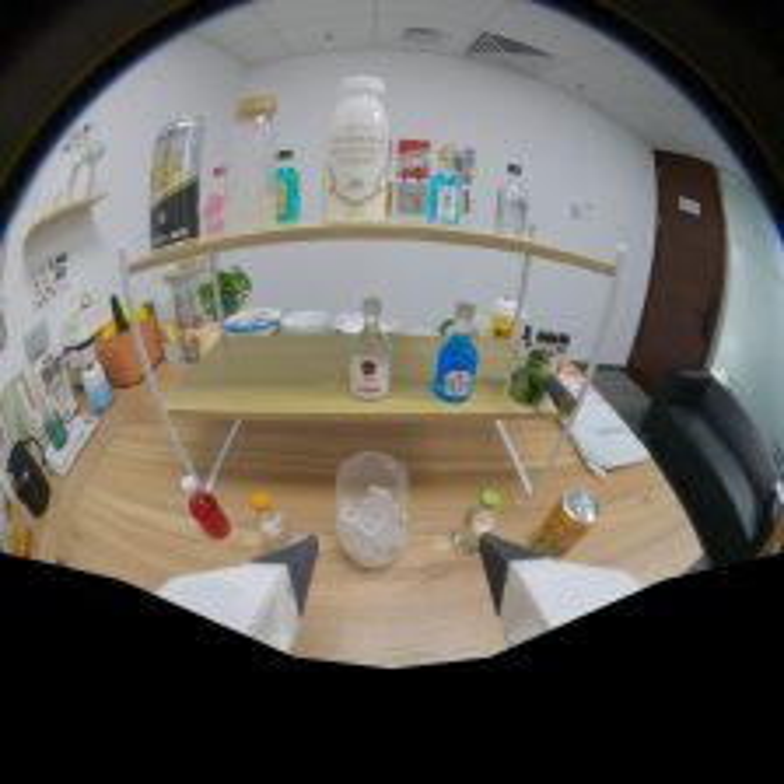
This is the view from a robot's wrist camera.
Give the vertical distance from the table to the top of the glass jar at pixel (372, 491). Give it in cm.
13.3 cm
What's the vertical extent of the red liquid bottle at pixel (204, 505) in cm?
9.8 cm
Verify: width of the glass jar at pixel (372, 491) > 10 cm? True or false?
False
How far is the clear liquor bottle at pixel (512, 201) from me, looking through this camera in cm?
28.5 cm
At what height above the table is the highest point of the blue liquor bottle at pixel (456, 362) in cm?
24.9 cm
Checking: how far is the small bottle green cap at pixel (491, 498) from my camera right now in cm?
28.2 cm
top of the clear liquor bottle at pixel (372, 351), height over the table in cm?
22.7 cm
